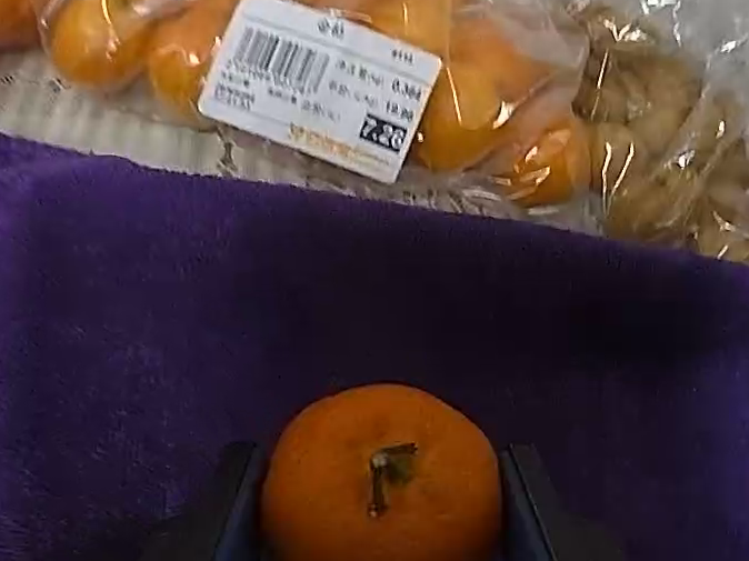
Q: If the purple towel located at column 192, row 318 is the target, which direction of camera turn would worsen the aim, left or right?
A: right
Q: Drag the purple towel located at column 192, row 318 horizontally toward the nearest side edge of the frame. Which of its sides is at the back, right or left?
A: right
